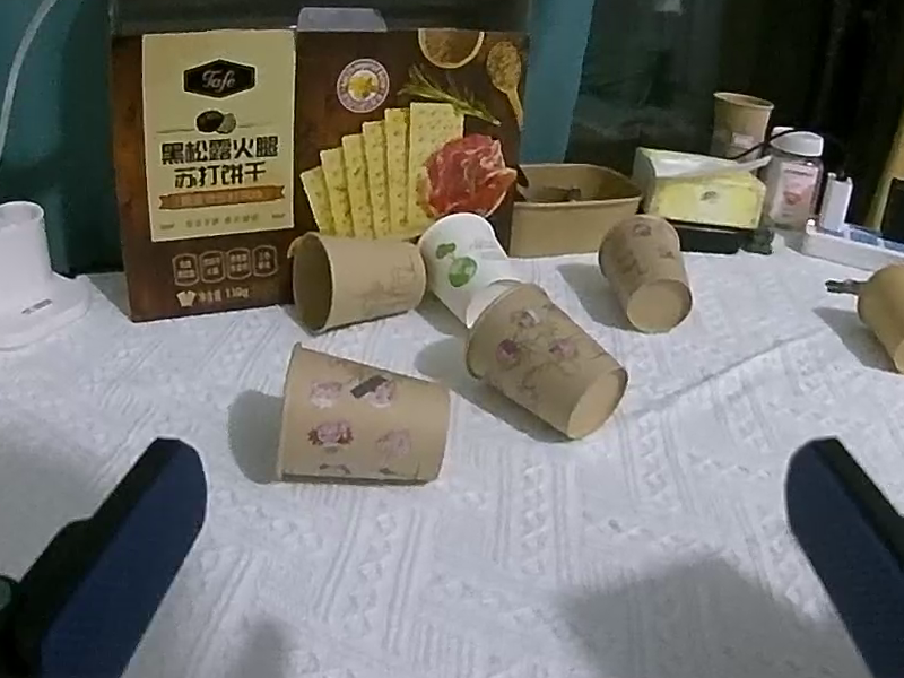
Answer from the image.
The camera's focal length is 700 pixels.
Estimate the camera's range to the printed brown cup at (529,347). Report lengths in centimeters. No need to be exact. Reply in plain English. The camera is separated from the printed brown cup at (529,347) by 41 centimeters.
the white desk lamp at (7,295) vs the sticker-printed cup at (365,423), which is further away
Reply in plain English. In this photo, of the white desk lamp at (7,295) and the sticker-printed cup at (365,423), the more distant one is the white desk lamp.
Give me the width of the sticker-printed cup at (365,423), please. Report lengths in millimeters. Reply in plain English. To grasp the sticker-printed cup at (365,423), the gripper must open about 59 millimeters.
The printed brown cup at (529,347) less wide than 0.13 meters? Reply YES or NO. YES
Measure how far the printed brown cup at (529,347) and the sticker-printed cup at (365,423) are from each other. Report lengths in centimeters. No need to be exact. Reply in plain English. The 3D distance between the printed brown cup at (529,347) and the sticker-printed cup at (365,423) comes to 12 centimeters.
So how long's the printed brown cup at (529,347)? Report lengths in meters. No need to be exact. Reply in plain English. The physical length of the printed brown cup at (529,347) comes to roughly 0.10 meters.
